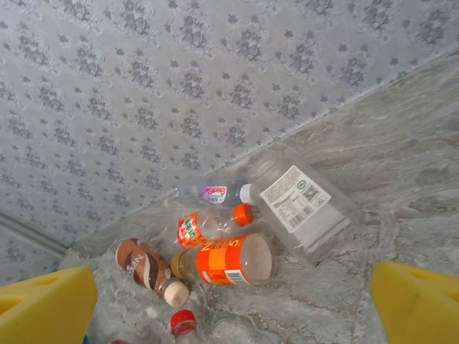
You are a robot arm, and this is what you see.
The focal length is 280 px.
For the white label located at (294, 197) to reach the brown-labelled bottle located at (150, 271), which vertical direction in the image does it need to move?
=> down
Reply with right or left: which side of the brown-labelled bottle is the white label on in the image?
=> right
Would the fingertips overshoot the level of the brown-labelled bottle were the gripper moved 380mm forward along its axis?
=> Yes.
